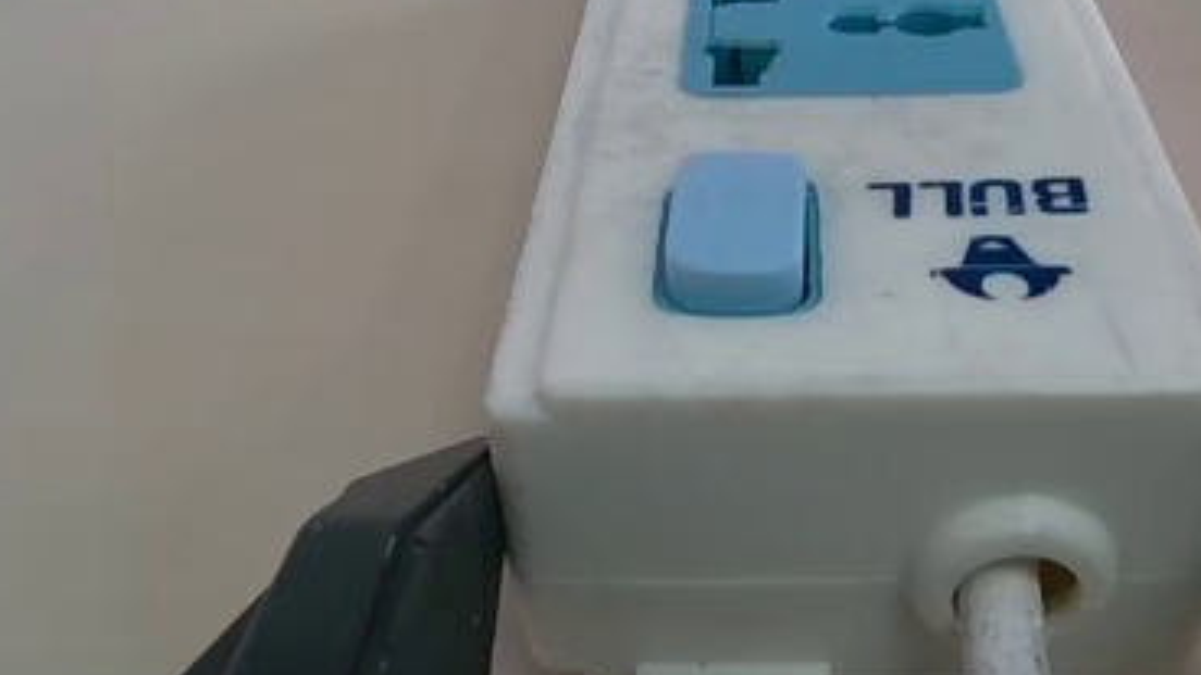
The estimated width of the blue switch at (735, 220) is 1 cm.
